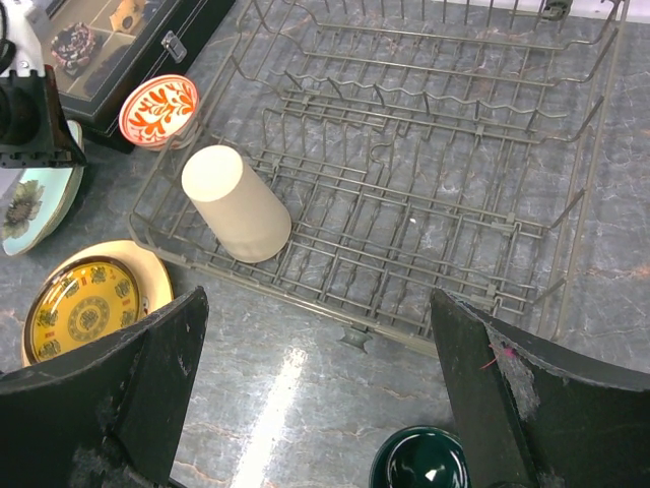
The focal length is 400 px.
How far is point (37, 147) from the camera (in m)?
0.393
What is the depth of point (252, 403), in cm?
41.6
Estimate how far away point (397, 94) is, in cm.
52.9
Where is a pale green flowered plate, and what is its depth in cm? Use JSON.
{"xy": [46, 190], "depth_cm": 53.8}
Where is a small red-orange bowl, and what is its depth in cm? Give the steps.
Location: (158, 111)
Edge pixels: (120, 112), (195, 112)
Apparent size = 195 − 120 = 75 px
Actual size ≈ 9.9 cm
Distance from the camera = focal length × actual size ÷ apparent size = 400 × 9.9 ÷ 75 = 52.8 cm
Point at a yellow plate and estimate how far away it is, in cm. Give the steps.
Location: (88, 300)
Edge pixels: (26, 325), (134, 279)
Apparent size = √((134 − 26)² + (325 − 279)²) = 117 px
Actual size ≈ 14.3 cm
Distance from the camera = focal length × actual size ÷ apparent size = 400 × 14.3 ÷ 117 = 48.9 cm
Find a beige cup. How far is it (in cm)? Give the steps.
Location: (247, 218)
Edge pixels: (209, 225), (262, 181)
Apparent size = √((262 − 209)² + (225 − 181)²) = 69 px
Actual size ≈ 6.8 cm
Distance from the camera = focal length × actual size ÷ apparent size = 400 × 6.8 ÷ 69 = 39.4 cm
